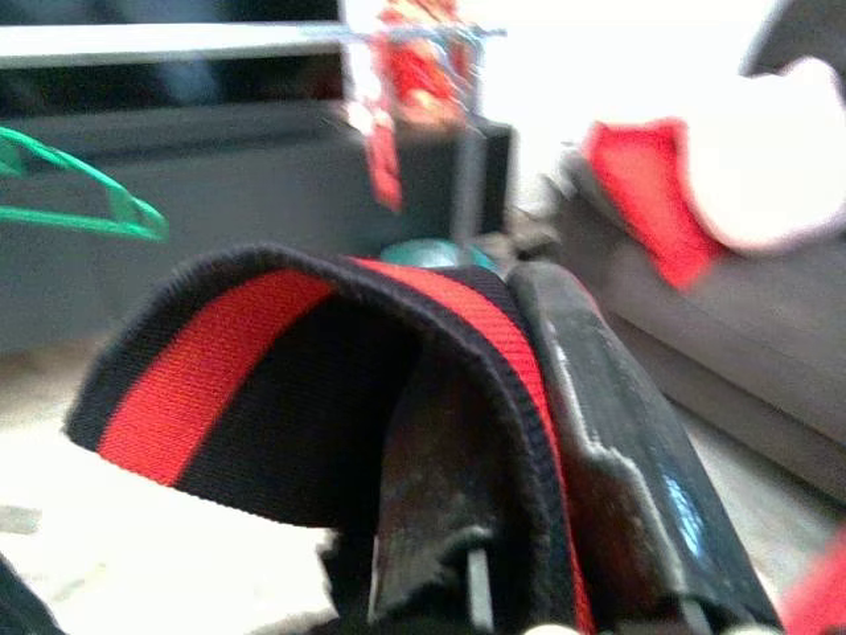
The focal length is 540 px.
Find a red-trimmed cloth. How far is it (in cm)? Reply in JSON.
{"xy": [656, 212], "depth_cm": 100.4}
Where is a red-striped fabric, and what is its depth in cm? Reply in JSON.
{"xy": [156, 429], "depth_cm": 7.1}
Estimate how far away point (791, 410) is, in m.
0.909
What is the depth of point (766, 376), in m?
0.928
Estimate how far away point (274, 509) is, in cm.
8.3
